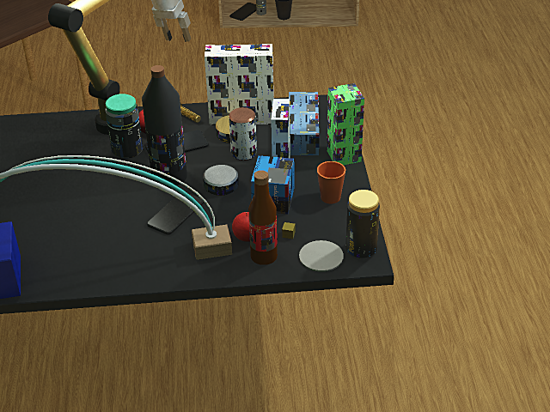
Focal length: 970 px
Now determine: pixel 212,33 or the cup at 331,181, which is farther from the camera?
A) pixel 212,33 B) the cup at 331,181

A

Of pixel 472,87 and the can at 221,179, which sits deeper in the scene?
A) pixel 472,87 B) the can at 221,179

A

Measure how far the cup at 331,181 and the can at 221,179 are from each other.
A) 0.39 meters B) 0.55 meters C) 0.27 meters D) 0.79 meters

C

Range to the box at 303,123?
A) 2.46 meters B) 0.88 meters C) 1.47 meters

A

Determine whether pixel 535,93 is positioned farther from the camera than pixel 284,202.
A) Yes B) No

A

